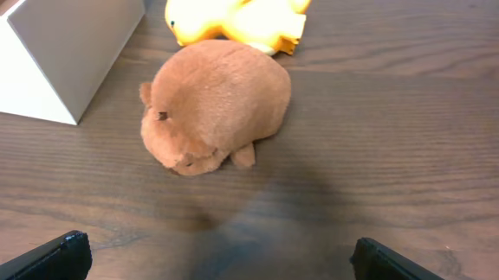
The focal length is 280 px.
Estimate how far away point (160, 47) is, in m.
0.309
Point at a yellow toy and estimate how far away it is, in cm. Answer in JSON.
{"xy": [261, 22], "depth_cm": 25.7}
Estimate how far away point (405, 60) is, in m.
0.305
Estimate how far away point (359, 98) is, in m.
0.272
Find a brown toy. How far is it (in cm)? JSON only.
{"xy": [215, 98], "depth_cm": 17.4}
